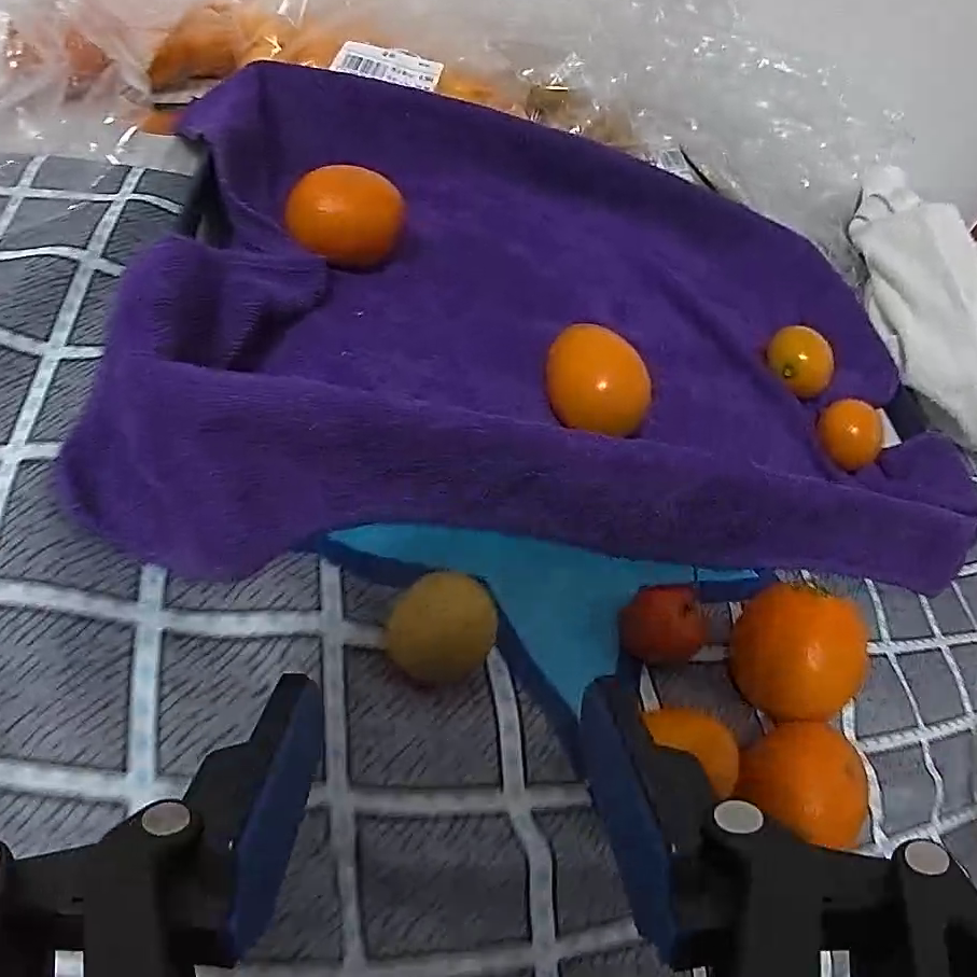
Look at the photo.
- Could you tell me the width of the round yellow-green fruit located at x=443, y=623? (Unit: centimetres) Tell me briefly.
- Close to 2.3 centimetres.
- Range to the orange fruit located at x=801, y=773? (Unit: centimetres) Tell me briefly.
- Roughly 14.2 centimetres from the viewpoint.
- What's the camera's distance to the round yellow-green fruit located at x=443, y=623? (Unit: centimetres) Tell me briefly.
- 14.2 centimetres.
